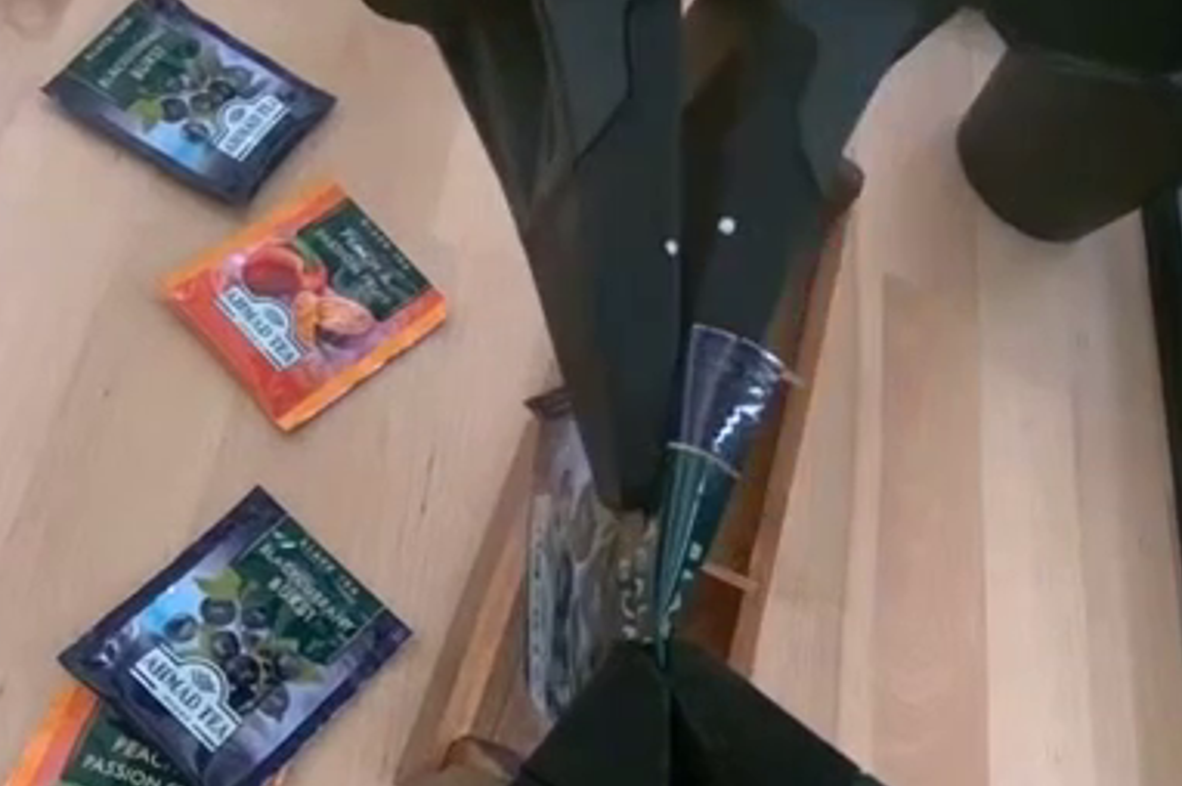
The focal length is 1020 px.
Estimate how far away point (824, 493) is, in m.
0.380
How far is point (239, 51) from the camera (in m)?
0.365
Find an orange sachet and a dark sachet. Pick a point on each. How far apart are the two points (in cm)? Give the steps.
Orange sachet: at (307, 301), depth ≈ 33.6 cm
Dark sachet: at (168, 85), depth ≈ 34.8 cm
Offset across the image ≈ 9.3 cm
Depth offset = 34.8 − 33.6 = 1.2 cm
Straight-line distance = √(offset across the image² + depth offset²) = √(9.3² + 1.2²) = 9.4 cm
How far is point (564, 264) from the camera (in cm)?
11.3
